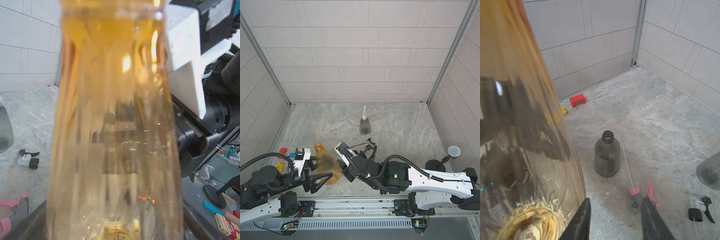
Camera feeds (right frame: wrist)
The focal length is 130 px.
what depth is the black-and-white nozzle near [699, 207] at
Tell me briefly. The black-and-white nozzle near [699, 207] sits 33.2 centimetres from the camera.
how far away is the spot at pixel [660, 18] from the pink-and-grey spray nozzle near [637, 196]
Answer in a sentence. A string stretched from the pink-and-grey spray nozzle near [637, 196] to the spot at pixel [660, 18] would measure 71.6 centimetres.
Which one is more distant from the lens: the pink-and-grey spray nozzle near [637, 196] or the spot at pixel [571, 14]? Answer in a sentence. Given the pink-and-grey spray nozzle near [637, 196] and the spot at pixel [571, 14], the farther one from the lens is the spot at pixel [571, 14].
From this vantage point, how far off is the spot at pixel [554, 46]? Answer in a sentence. In camera coordinates, the spot at pixel [554, 46] has a depth of 57.5 centimetres.
how far away is the spot at pixel [559, 49] from the camera in this shot
Answer in a sentence. From the viewpoint of this photo, the spot at pixel [559, 49] is 59.2 centimetres away.
I'm trying to figure out if the spot at pixel [672, 101] or the spot at pixel [714, 136] is closer to the camera. Which? Answer in a sentence. Of the two, the spot at pixel [672, 101] and the spot at pixel [714, 136], the one nearest the camera is the spot at pixel [714, 136].
Not the pixel distance, the real one: how far is the spot at pixel [599, 85] from the spot at pixel [554, 46]? Answer in a sentence. The distance from the spot at pixel [599, 85] to the spot at pixel [554, 46] is 24.0 centimetres.
Camera-to-spot at pixel [599, 85] range? Answer in a sentence. In camera coordinates, the spot at pixel [599, 85] has a depth of 69.7 centimetres.
